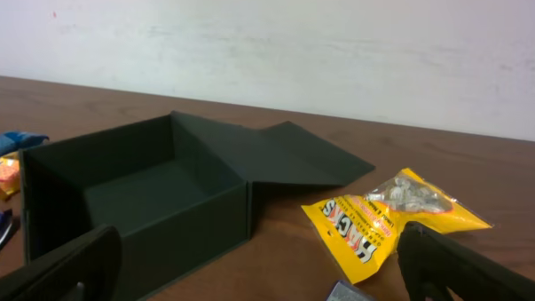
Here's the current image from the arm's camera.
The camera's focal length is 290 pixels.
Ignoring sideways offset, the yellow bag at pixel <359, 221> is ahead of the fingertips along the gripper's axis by 16 cm.
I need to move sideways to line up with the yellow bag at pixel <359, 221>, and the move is 10 cm right.
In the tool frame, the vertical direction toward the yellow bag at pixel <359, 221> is down.
